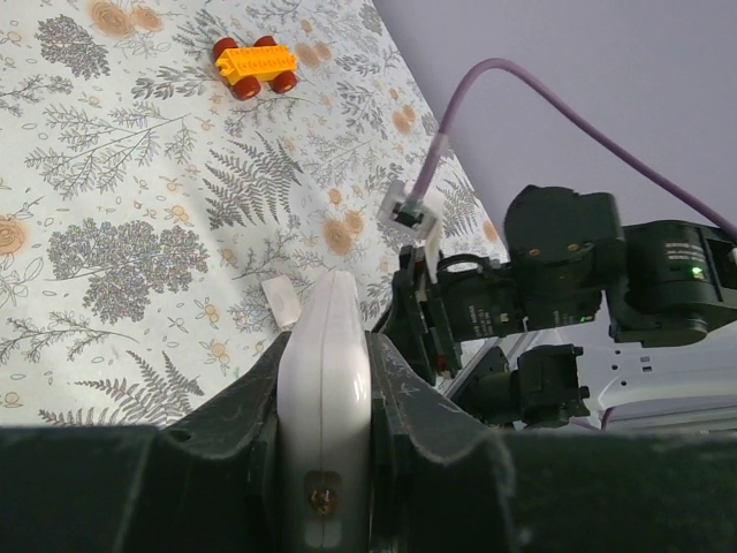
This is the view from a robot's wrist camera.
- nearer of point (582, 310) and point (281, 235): Point (582, 310)
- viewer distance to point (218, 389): 41.4 centimeters
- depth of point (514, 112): 81.2 centimeters
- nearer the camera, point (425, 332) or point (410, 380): Point (410, 380)
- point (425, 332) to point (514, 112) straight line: 56.1 centimeters
